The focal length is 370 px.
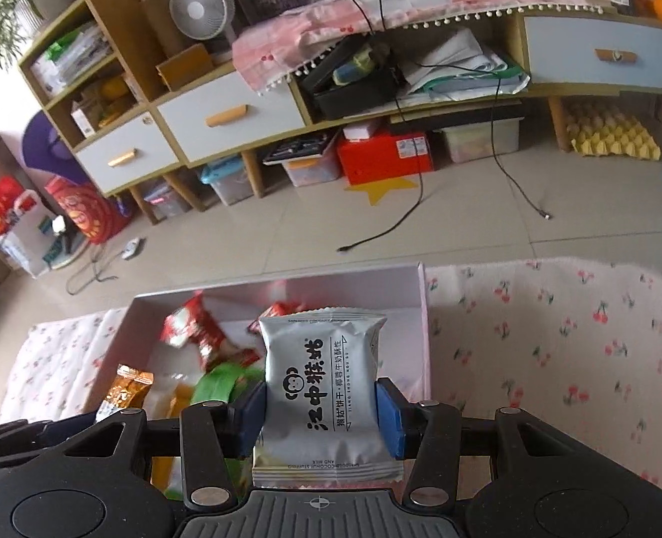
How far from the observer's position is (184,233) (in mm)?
1099

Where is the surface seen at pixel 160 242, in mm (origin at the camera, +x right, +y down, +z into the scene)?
(-544, -91, 1113)

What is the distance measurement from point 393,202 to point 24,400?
0.822 m

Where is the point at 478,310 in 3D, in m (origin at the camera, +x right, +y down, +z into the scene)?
(0.102, 0.027, 0.243)

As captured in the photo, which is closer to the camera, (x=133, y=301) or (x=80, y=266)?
(x=133, y=301)

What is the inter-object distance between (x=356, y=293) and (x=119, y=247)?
122.3 cm

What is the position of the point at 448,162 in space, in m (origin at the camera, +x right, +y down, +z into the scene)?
(0.304, -0.278, 0.908)

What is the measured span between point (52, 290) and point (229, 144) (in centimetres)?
103.5

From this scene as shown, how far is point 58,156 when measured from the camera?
1008mm

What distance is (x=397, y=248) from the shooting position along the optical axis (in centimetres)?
77.0

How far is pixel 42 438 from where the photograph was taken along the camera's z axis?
6.89 inches

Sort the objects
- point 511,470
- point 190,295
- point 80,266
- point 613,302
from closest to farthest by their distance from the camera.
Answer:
point 511,470 < point 613,302 < point 190,295 < point 80,266

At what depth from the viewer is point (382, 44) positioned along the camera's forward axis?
0.729 m

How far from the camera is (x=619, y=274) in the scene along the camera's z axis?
220mm

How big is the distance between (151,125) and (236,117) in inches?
10.24

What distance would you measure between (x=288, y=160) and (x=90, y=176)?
26.67 inches

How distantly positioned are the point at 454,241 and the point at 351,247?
224 millimetres

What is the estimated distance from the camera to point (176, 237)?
109.8 cm

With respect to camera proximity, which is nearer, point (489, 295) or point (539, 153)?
point (489, 295)

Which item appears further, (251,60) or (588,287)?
(251,60)

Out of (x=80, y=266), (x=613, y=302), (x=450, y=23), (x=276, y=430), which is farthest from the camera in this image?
(x=80, y=266)

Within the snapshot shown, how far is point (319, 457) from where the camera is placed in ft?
0.390

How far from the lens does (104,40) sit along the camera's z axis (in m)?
0.696
